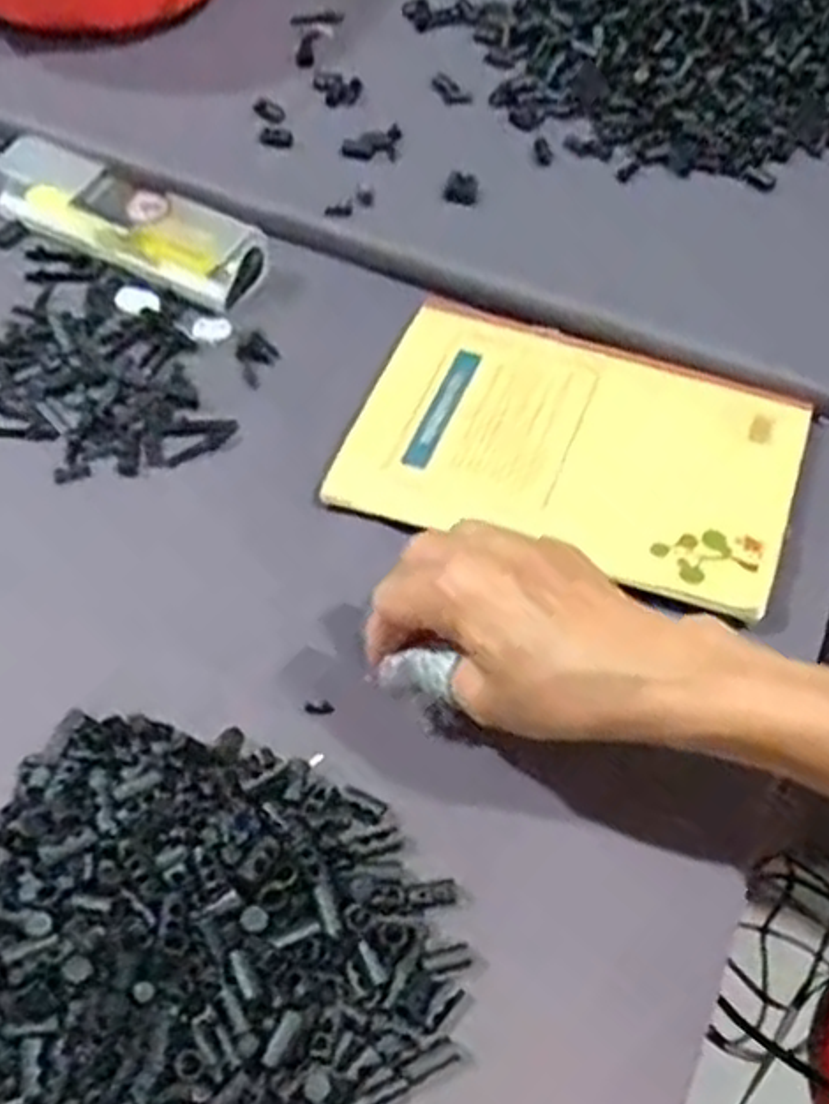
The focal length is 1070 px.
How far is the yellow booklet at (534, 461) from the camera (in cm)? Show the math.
Endpoints: (365, 399), (790, 517)
Real span: about 21.2 cm
Apparent span = sqrt((790 - 365)^2 + (517 - 399)^2) = 441 px
Distance from the camera = focal length * real span / apparent span = 1070 * 21.2 / 441 = 51.4 cm
